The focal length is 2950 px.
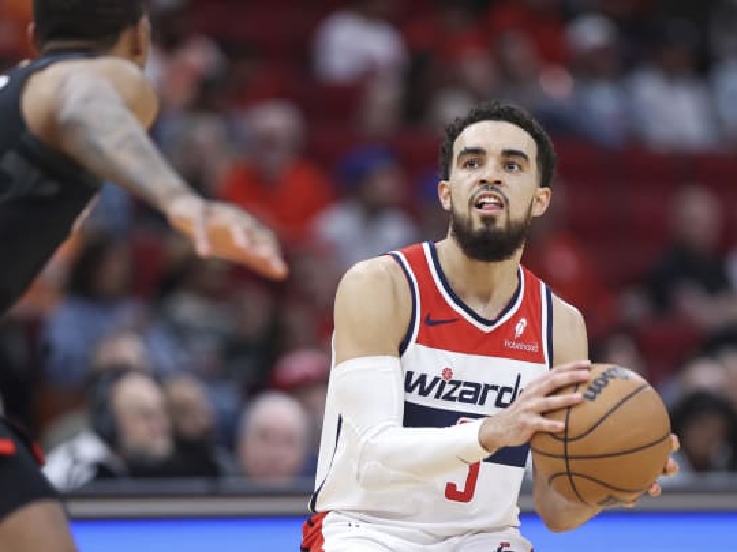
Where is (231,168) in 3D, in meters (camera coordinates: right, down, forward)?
(-1.01, -0.79, 21.72)

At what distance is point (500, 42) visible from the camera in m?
27.4

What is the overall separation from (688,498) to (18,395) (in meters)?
4.14

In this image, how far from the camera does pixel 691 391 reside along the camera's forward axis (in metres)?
18.5

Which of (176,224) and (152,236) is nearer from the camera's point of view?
(176,224)

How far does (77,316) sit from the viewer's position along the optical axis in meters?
18.2

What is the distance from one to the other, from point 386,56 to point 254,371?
7652 millimetres

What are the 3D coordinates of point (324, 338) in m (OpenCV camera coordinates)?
(-0.31, 0.44, 20.76)

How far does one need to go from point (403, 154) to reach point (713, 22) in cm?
753

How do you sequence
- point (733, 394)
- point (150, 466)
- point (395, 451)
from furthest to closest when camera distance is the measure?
point (733, 394) → point (150, 466) → point (395, 451)

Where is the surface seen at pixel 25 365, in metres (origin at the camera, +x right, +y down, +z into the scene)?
(-2.06, 0.54, 17.75)

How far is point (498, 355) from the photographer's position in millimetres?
8901

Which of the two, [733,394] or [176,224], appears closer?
[176,224]

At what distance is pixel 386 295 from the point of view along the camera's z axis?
8.77 meters

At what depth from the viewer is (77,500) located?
14937mm

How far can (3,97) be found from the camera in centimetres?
751

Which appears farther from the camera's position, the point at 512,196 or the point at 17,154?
the point at 512,196

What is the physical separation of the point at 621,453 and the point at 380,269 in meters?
1.23

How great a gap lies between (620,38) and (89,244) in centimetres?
1267

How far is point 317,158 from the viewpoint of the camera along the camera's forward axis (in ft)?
81.8

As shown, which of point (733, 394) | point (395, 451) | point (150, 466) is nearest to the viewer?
point (395, 451)

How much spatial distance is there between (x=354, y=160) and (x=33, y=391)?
603cm

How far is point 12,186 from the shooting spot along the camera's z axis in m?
7.43
